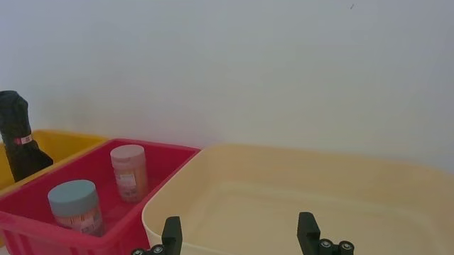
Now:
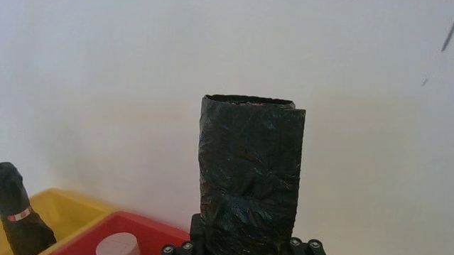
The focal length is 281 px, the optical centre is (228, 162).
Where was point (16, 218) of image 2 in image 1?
[22, 141]
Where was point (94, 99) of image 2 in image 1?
[92, 34]
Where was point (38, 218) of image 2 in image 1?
[37, 146]
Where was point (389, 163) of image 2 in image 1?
[332, 64]
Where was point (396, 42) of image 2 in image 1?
out of view
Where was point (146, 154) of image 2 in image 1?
[142, 82]
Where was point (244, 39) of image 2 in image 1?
out of view
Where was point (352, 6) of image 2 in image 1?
out of view
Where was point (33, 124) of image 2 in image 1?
[19, 66]
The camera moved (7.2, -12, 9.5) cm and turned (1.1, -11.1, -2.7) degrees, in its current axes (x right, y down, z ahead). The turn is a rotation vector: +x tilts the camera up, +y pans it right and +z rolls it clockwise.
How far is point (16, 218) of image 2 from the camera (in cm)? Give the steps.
Same point in image 1: (22, 141)
Lens distortion: small
Without the rotation = (22, 141) rotated by (-1.1, 11.1, 2.7) degrees = (97, 141)
Shift in x = 97 - 16 = 81 px
Pixels from centre = 97 - 228 = -131 px
Depth = (focal length * move right - pixels from centre * move ahead) / shift = (281 * 7.2 - (-131) * 9.5) / 81 = (2023.2 - (-1244.5)) / 81 = 3267.7 / 81 = 40.3 cm
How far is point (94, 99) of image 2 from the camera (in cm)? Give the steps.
Same point in image 1: (92, 34)
Lens distortion: small
Without the rotation = (92, 34) rotated by (-1.1, 11.1, 2.7) degrees = (160, 44)
Shift in x = 160 - 94 = 66 px
Pixels from centre = 160 - 228 = -68 px
Depth = (focal length * move right - pixels from centre * move ahead) / shift = (281 * 7.2 - (-68) * 9.5) / 66 = (2023.2 - (-646)) / 66 = 2669.2 / 66 = 40.4 cm
